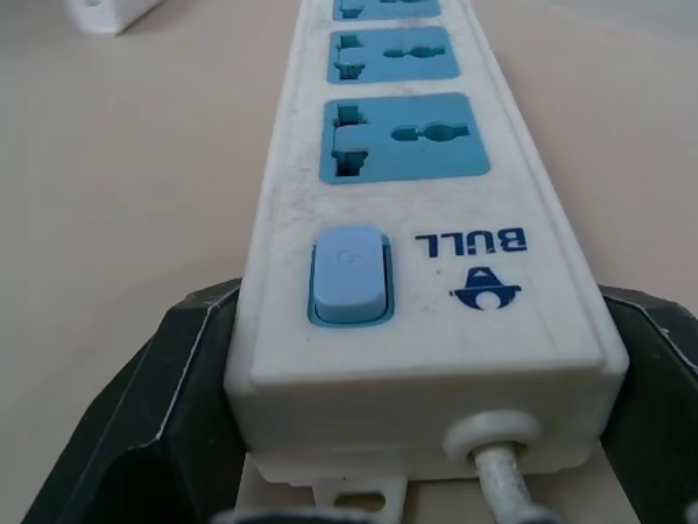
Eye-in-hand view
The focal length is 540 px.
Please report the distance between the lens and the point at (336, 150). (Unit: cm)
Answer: 10.5 cm
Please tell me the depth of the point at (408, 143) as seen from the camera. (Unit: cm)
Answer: 10.6 cm
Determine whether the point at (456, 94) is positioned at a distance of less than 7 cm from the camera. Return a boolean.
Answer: False
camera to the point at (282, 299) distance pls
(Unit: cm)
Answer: 7.9 cm
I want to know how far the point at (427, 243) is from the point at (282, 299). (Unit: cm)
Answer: 2.4 cm
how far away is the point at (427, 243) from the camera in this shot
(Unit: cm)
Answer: 8.5 cm
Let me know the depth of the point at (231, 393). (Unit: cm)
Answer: 7.2 cm
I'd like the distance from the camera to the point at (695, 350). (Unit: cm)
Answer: 6.4 cm
